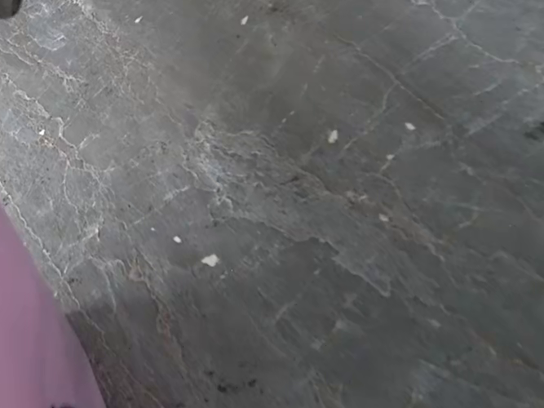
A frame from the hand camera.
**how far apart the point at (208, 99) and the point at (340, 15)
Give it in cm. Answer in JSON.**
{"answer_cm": 6.8}

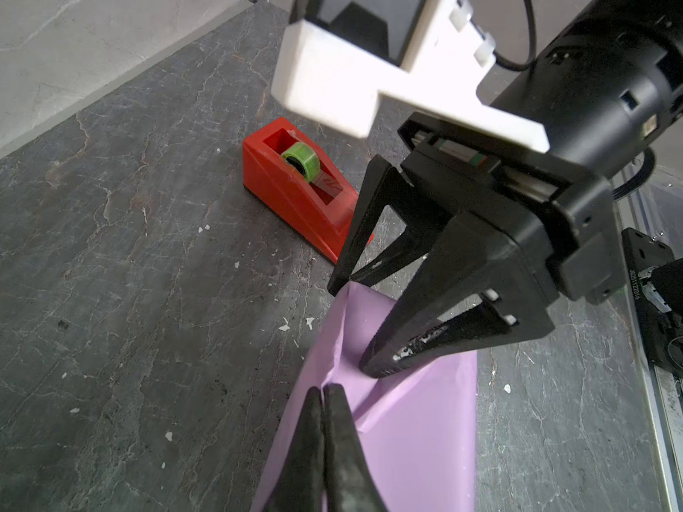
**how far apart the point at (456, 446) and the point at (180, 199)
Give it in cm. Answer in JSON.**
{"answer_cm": 31.0}

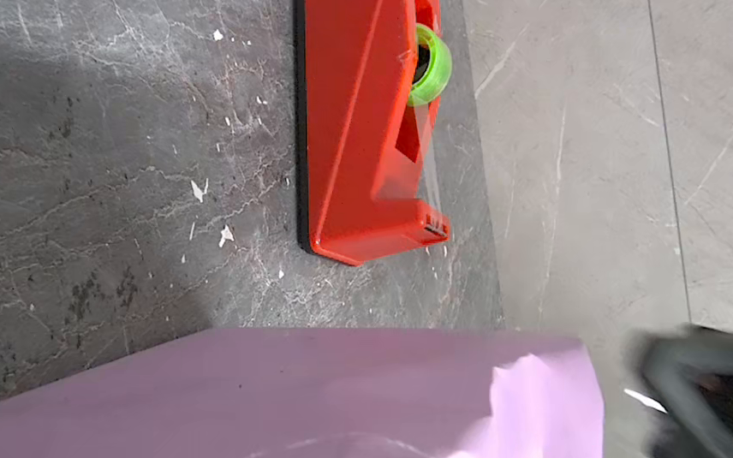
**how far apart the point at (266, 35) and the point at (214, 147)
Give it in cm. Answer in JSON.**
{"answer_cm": 8.3}

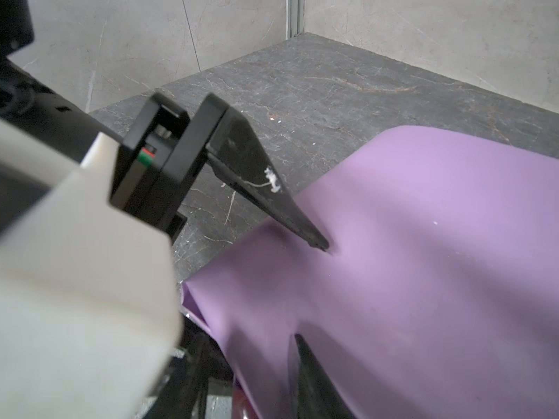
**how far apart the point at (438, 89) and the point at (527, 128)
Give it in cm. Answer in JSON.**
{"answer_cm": 11.6}

